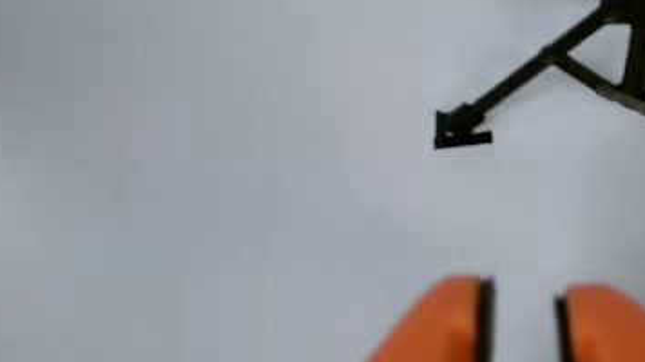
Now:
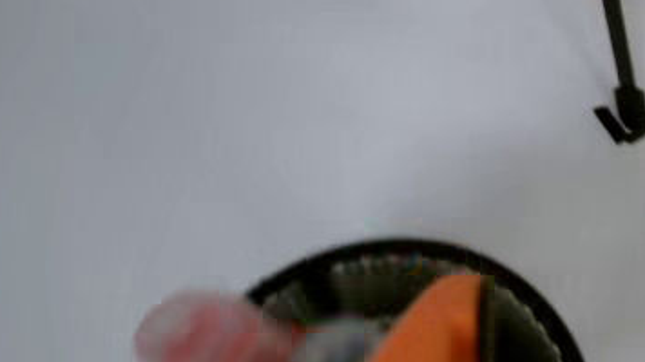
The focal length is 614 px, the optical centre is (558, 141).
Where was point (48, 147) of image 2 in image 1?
[260, 327]
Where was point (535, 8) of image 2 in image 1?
out of view
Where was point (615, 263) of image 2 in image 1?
out of view
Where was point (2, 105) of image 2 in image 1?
[222, 295]
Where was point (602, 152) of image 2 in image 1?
out of view
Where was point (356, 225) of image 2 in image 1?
out of view
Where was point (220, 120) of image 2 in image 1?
[393, 286]
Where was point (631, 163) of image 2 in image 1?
out of view
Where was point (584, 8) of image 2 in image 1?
out of view
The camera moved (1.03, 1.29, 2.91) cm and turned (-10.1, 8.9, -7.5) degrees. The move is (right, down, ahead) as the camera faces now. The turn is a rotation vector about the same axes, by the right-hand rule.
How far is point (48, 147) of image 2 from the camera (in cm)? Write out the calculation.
Match in image 1: (260, 327)
Lens distortion: small
With the camera's turn undone = (260, 327) rotated by (10.1, -8.9, 7.5) degrees = (127, 177)
Shift in x = 127 − 48 = 79 px
Pixels from centre = 127 − 558 = -431 px
Depth = (focal length × move right − pixels from centre × move ahead) / shift = (614 × 1.03 − (-431) × 2.91) / 79 = (632.42 − (-1254.21)) / 79 = 1886.63 / 79 = 23.9 cm
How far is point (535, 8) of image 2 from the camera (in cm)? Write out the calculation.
Match in image 1: out of view, so can't triangulate
Depth ≈ 30.9 cm
